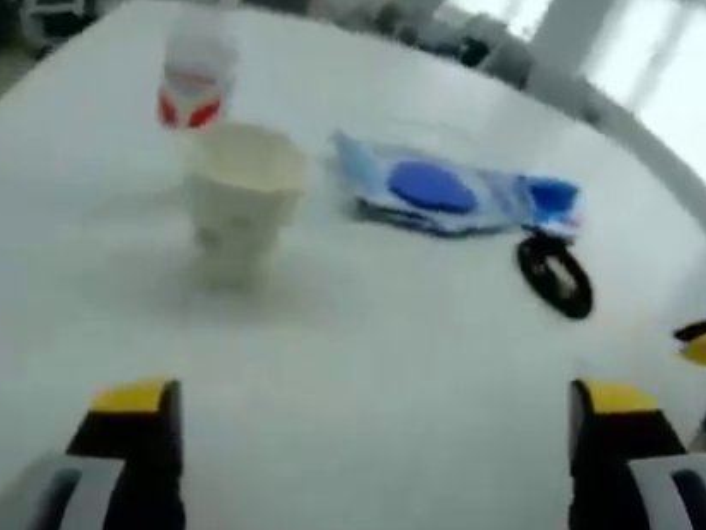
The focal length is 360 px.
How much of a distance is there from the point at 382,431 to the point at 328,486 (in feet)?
0.15

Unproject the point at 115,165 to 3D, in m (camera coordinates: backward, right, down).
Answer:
(-0.253, -0.203, -0.079)

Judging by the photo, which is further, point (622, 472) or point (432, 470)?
point (432, 470)

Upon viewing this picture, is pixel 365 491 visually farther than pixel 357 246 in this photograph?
No

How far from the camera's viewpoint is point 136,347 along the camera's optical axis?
0.568 ft

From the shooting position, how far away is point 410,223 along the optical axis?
1.077ft

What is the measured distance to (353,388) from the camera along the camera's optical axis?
0.674 ft

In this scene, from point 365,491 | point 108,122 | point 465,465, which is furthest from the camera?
point 108,122

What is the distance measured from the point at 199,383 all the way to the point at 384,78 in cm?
63.9

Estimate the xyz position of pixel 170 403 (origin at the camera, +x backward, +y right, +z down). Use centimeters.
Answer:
(-8.5, -5.0, 3.8)

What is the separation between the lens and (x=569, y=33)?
84.91 inches

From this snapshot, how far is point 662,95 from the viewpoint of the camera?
1567mm

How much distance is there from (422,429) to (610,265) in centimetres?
41.8

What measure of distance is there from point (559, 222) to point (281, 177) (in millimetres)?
401

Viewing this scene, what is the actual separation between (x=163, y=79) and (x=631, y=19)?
3.07m

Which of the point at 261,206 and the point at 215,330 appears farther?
the point at 215,330

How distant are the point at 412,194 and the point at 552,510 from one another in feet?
0.97

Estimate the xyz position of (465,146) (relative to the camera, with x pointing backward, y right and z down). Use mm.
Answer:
(-520, 172, -180)

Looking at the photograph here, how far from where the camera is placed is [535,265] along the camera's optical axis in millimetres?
341

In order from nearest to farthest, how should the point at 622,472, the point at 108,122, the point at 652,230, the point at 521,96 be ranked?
the point at 622,472, the point at 108,122, the point at 652,230, the point at 521,96

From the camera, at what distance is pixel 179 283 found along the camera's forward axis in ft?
0.69

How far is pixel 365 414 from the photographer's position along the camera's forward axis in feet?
0.64

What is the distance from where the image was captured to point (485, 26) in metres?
2.41
